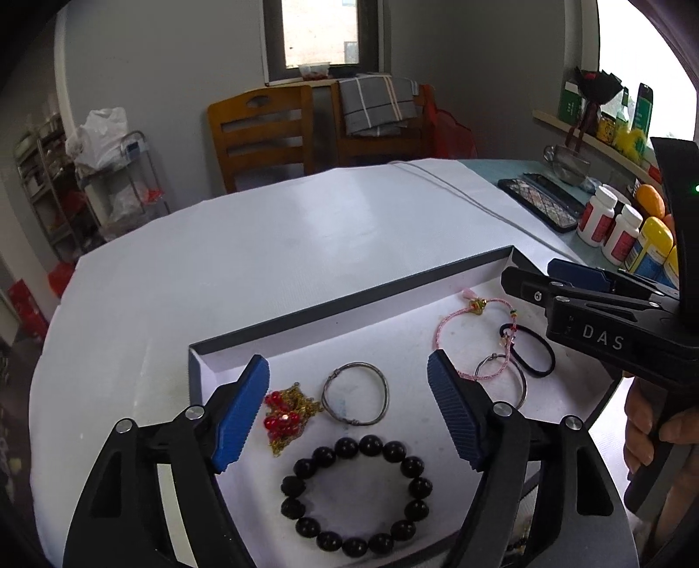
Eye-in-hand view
Estimate the camera's range to the spot at pixel (504, 409).
Answer: It's about 6.9 cm away.
Which is nearer to the camera, would you say: the spot at pixel (286, 195) or the spot at pixel (562, 262)?
Answer: It looks like the spot at pixel (562, 262) is nearer.
What's the camera depth reading for the spot at pixel (469, 338)?
Answer: The depth is 20.2 cm.
I need to know: is the spot at pixel (315, 290) nearer the camera than the spot at pixel (160, 404) is? Return a boolean.
Answer: false
So is the spot at pixel (428, 459) further from the camera than 19 cm, would you say? Return a boolean.
Answer: false
